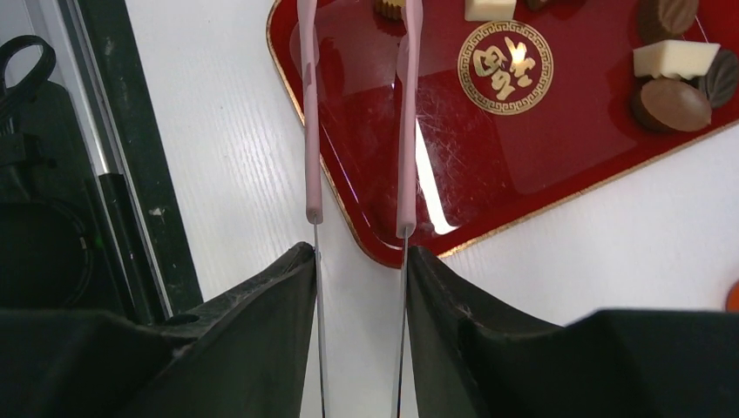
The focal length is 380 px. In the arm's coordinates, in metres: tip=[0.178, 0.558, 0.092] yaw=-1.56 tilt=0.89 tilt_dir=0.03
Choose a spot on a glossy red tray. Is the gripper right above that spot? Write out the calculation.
Glossy red tray: pixel (506, 165)
Spot straight below the gripper: (364, 242)
Gap right in the picture ≈ 0.081 m
Gap up in the picture ≈ 0.044 m
Picture right, in the arm's axes = (cos(yaw), sin(yaw)) = (cos(-1.56), sin(-1.56)) = (0.011, -1.000)
Picture up, in the arm's axes = (-sin(yaw), cos(yaw)) = (1.000, 0.011)
Move = gap right × picture right + gap up × picture up = 0.081 × (0.011, -1.000) + 0.044 × (1.000, 0.011) = (0.045, -0.081) m
Goal = tip + move = (0.178, 0.558) + (0.045, -0.081) = (0.223, 0.477) m
Distance to move = √(0.045² + (-0.081)²) = 0.093 m
Lined up (within 0.02 m)? 0.093 ≥ 0.02, so no
